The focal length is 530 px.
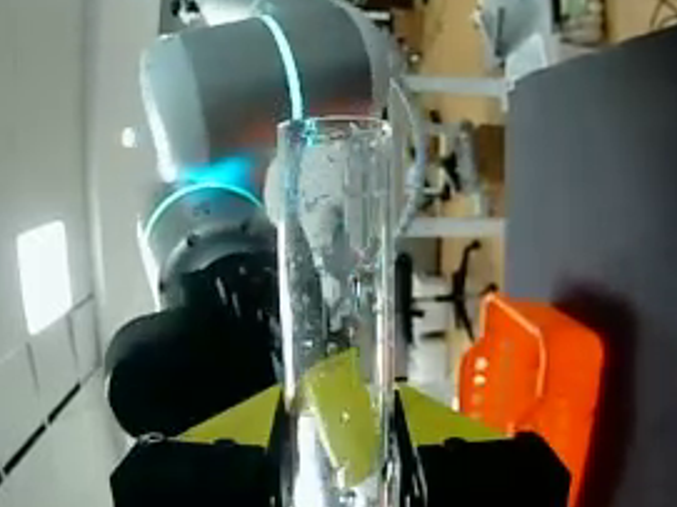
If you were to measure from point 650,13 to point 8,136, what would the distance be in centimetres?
296.9

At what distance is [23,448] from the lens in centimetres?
247.7

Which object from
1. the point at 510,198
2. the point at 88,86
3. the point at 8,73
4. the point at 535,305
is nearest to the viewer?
the point at 535,305

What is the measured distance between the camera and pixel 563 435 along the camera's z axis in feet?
1.348

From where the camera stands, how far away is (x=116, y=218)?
12.982 feet

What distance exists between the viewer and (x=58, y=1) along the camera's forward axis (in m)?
2.823

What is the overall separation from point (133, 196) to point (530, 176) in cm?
434.9

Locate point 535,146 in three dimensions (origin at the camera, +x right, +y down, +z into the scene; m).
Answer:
(0.219, -0.115, 0.550)

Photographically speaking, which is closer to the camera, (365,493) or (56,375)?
(365,493)

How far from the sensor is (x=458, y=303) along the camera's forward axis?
311.7 cm

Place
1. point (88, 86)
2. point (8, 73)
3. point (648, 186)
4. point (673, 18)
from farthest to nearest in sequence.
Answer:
1. point (88, 86)
2. point (8, 73)
3. point (673, 18)
4. point (648, 186)

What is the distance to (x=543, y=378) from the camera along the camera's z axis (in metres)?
0.393

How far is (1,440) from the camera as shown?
225.8cm

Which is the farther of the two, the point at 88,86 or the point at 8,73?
the point at 88,86

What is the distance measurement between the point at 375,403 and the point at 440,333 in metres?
3.836

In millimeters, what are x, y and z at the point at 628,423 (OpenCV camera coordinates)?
(233, 144, 371)

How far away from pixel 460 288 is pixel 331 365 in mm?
3052

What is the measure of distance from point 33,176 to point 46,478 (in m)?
1.842

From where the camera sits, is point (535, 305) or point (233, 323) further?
point (535, 305)

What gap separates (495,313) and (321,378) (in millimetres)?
465

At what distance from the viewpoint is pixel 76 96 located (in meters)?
3.302

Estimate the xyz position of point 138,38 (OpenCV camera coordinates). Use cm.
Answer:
(-181.1, -189.8, 425.5)

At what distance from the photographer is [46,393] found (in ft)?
9.313
